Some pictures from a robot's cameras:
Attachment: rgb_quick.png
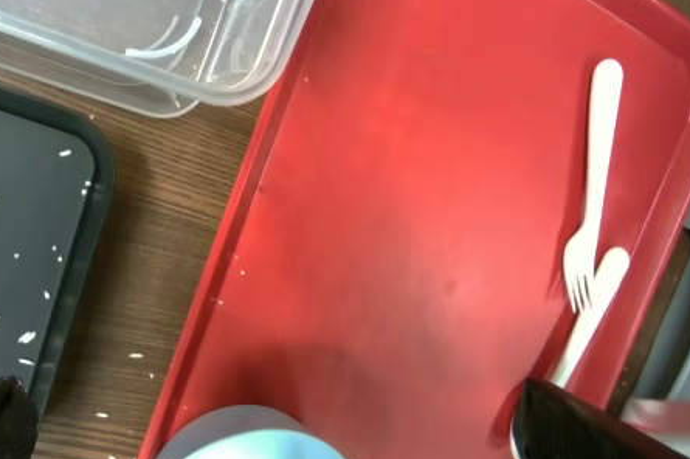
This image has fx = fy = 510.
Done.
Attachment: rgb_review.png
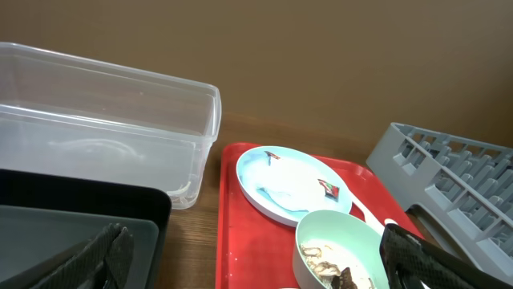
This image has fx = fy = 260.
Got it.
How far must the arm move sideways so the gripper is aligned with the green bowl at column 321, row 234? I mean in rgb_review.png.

Best guess: 7.9cm to the right.

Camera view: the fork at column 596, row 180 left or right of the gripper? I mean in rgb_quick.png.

It's right for the fork at column 596, row 180.

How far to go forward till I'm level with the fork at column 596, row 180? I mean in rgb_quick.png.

22.5cm.

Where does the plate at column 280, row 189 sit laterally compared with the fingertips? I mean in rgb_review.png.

That's 3.6cm to the right.

